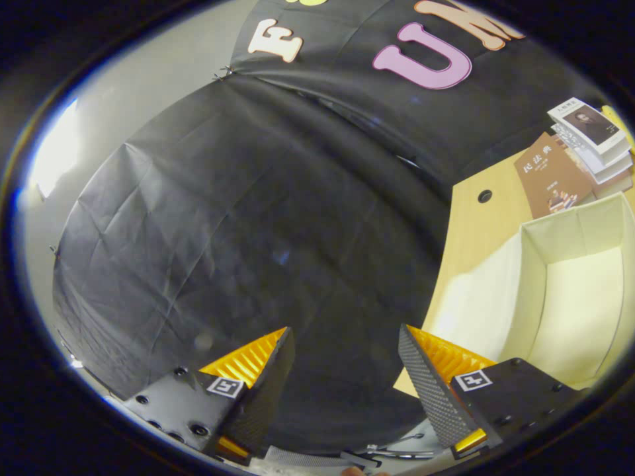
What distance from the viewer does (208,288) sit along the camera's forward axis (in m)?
0.541

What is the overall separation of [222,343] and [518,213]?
3.001ft

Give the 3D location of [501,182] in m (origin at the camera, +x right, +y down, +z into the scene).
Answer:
(0.586, -0.221, 0.498)

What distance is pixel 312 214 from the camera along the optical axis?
2.312 feet

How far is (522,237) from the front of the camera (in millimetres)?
209

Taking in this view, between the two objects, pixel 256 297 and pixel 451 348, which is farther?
pixel 256 297

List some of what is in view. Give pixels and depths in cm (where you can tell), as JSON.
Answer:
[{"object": "storage box", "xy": [580, 291]}, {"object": "brown book", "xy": [550, 175]}, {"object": "light wooden table", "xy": [481, 225], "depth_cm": 52.2}, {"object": "black cloth wall", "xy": [236, 231], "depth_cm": 60.7}, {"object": "pale wall", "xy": [137, 86]}]

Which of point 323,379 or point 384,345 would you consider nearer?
point 323,379

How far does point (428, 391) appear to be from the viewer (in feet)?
0.214

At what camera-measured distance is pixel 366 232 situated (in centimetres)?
74.0

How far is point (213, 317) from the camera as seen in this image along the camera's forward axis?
525mm

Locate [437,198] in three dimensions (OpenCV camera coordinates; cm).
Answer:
(50.5, -20.4, 81.1)

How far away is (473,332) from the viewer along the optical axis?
347 mm

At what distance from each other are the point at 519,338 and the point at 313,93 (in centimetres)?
114.0

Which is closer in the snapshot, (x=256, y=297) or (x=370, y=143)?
(x=256, y=297)

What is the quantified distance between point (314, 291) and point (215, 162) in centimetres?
57.6

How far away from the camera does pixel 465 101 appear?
49.6 centimetres

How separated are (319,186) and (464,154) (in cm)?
64.4
